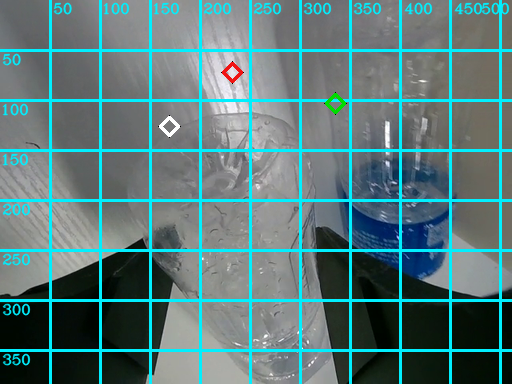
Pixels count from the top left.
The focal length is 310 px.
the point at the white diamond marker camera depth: 5.5 in
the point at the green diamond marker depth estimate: 6.9 in
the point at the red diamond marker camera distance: 5.5 in
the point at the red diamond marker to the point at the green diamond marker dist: 2.6 in
